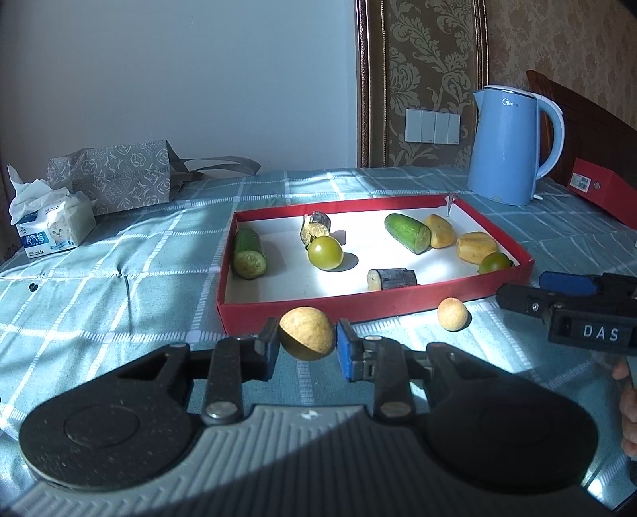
* **point (348, 235) observed depth (cm):** 36.4
* **direct distance point (514, 124)–point (441, 66) (cm):** 33.1
* **camera depth of point (512, 189) (cm):** 47.2
* **3D distance between point (348, 235) and point (512, 189) (cm):** 37.9
